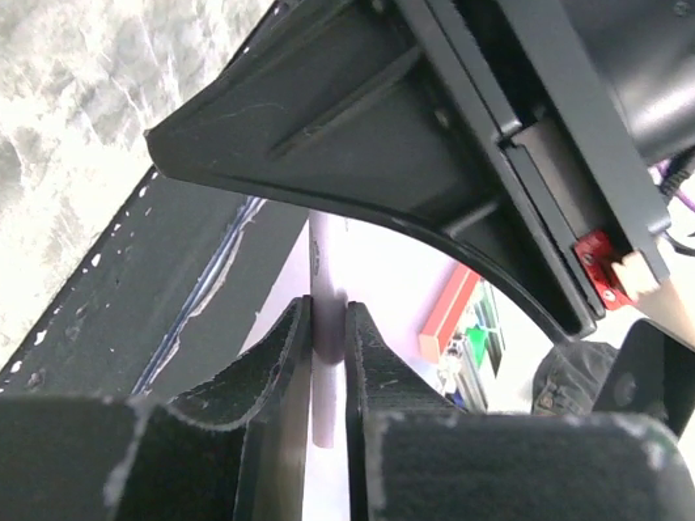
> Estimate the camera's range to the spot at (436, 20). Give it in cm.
10.6cm
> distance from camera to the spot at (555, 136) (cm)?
10.8cm
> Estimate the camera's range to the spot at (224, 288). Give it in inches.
11.6in
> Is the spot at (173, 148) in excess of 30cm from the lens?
no
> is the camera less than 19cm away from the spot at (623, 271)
yes
